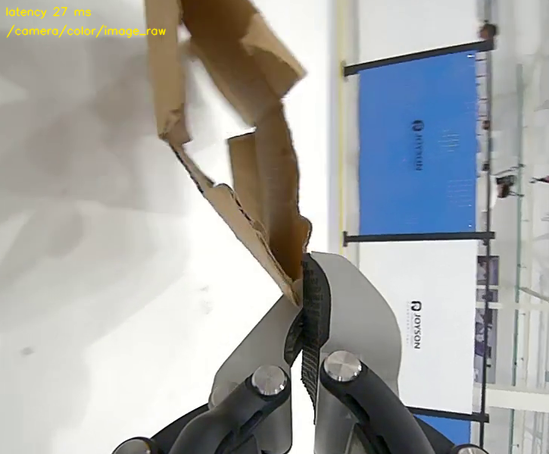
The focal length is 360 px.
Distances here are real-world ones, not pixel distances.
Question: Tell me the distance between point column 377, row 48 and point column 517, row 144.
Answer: 2390 mm

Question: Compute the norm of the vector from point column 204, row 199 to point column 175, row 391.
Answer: 152 mm

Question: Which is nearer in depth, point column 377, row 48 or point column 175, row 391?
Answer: point column 175, row 391

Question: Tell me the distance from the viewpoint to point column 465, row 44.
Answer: 2649 mm

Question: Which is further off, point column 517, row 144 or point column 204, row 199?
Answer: point column 517, row 144

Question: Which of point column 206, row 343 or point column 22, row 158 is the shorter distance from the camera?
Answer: point column 22, row 158

